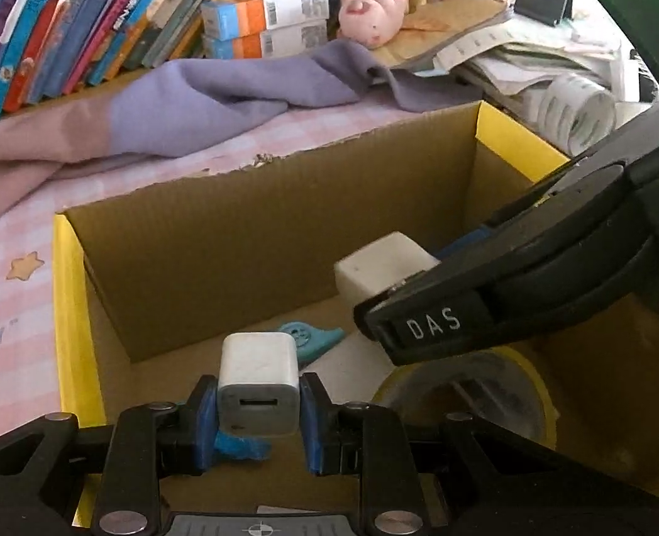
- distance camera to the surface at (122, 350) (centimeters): 24
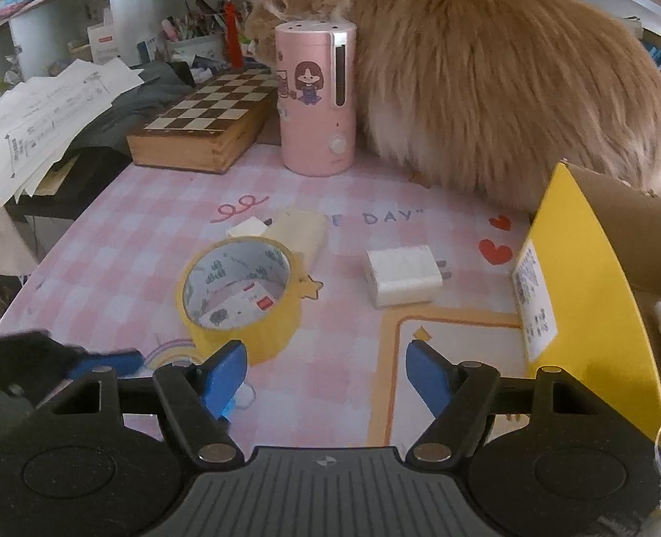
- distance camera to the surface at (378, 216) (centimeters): 35
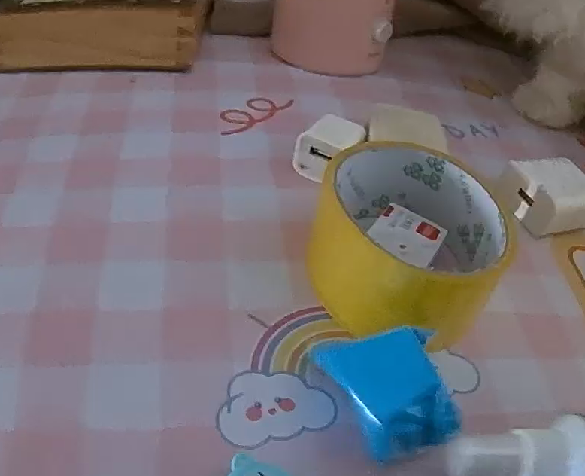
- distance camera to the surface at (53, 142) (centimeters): 30
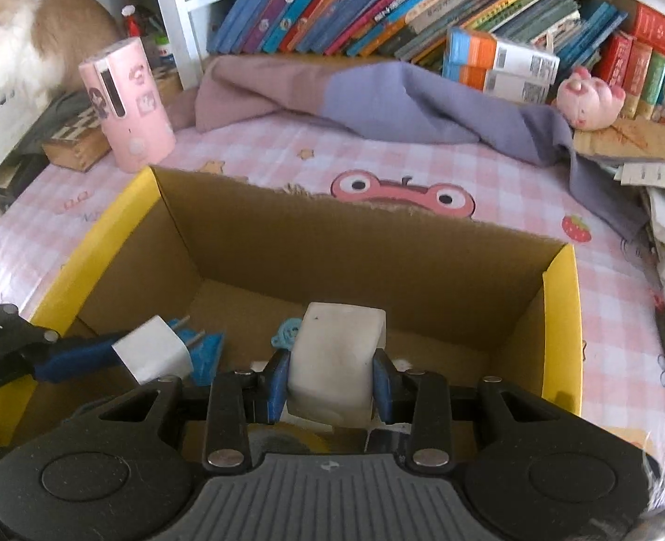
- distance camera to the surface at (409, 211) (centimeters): 15
